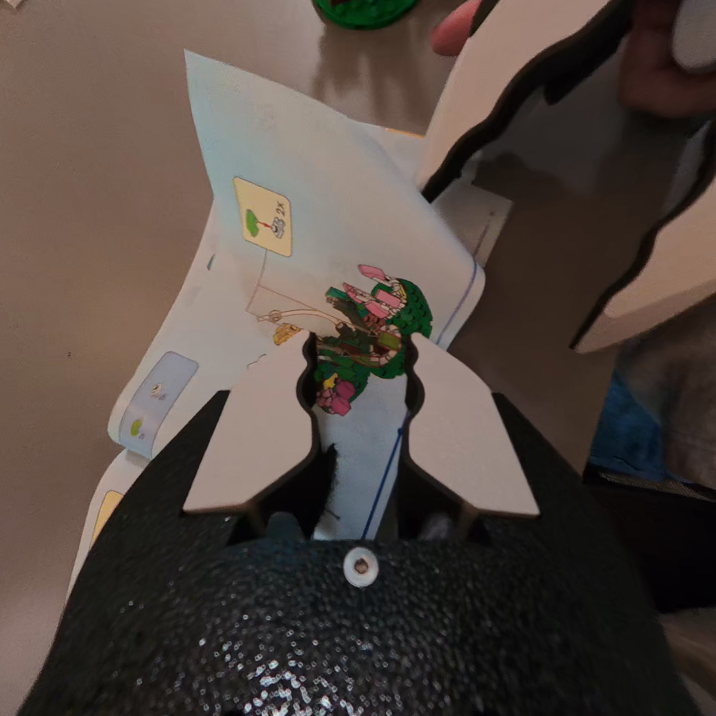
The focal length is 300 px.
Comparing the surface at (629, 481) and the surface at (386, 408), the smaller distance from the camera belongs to the surface at (386, 408).
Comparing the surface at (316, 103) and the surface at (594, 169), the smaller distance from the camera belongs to the surface at (316, 103).
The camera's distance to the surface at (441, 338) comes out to 14 centimeters.
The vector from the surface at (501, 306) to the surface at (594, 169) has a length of 8 centimeters.
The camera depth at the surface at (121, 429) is 15 centimeters.
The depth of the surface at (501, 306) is 15 centimeters.
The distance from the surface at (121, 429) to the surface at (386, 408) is 13 centimeters.
